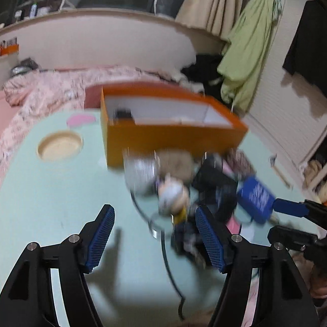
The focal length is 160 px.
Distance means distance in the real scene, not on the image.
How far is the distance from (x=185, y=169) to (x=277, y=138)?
0.959 m

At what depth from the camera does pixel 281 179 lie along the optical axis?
281mm

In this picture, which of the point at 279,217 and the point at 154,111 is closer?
the point at 279,217

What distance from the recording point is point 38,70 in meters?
0.816

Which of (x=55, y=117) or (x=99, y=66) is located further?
(x=99, y=66)

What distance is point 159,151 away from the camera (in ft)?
0.663

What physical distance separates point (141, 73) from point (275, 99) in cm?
98.5

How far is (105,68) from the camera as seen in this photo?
0.971 meters

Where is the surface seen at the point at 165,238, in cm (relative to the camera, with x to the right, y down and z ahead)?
(0.3, 7.7, 14.6)

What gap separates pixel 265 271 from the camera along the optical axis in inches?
2.13

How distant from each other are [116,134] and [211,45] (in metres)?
1.515

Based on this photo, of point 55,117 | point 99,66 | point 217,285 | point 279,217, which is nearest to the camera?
point 217,285

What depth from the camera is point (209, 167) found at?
19.8 centimetres

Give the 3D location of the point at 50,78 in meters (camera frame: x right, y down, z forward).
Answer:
(-0.529, -0.413, 0.506)

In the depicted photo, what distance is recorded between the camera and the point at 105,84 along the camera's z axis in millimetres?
391

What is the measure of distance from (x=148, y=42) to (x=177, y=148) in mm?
1278

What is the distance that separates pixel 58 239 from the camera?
0.368 ft
